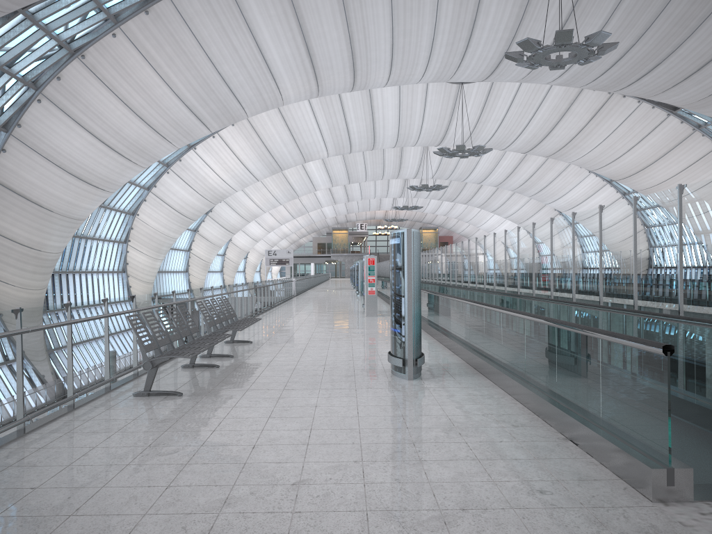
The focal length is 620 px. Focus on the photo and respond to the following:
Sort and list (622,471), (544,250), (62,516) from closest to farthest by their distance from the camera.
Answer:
(62,516), (622,471), (544,250)

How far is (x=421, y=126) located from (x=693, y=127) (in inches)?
754

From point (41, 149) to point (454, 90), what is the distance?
27201 millimetres

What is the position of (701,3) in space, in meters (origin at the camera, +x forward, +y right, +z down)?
(26.43, 14.83, -11.31)

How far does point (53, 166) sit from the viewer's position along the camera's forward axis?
92.7 feet

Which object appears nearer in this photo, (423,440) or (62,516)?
(62,516)

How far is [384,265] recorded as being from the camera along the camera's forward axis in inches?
2115

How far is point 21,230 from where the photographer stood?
95.9 ft

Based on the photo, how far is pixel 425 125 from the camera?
4705 centimetres

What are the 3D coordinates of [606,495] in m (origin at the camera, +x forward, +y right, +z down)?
(3.70, 1.50, 1.37)

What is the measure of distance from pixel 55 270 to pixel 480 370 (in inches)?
1344

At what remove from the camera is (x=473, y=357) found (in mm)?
8559

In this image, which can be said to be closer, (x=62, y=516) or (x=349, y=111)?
(x=62, y=516)

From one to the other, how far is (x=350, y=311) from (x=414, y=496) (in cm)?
1733

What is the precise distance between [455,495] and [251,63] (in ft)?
89.3

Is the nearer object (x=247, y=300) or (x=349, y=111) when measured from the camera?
(x=247, y=300)

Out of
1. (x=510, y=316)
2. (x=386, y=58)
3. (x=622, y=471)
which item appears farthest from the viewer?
(x=386, y=58)

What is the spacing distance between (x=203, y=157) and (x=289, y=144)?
6487mm

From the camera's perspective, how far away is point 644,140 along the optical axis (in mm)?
45743

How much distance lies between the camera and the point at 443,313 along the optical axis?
11.9 meters

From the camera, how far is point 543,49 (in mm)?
22050

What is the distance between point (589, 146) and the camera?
157 ft

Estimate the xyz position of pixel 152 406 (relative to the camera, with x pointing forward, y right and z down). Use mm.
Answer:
(6282, -2072, 1420)
